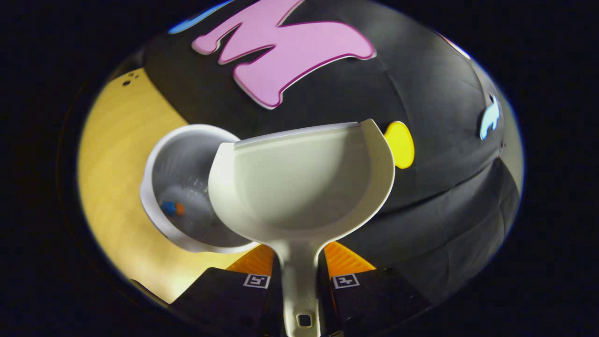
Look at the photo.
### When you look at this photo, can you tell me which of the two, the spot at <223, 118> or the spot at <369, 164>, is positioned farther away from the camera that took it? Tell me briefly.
the spot at <223, 118>

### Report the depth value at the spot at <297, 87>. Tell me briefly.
Maybe 0.400 meters.

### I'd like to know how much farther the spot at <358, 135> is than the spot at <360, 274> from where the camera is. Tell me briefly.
Approximately 0.101 meters.

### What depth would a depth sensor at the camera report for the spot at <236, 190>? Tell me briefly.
That's 0.171 meters.

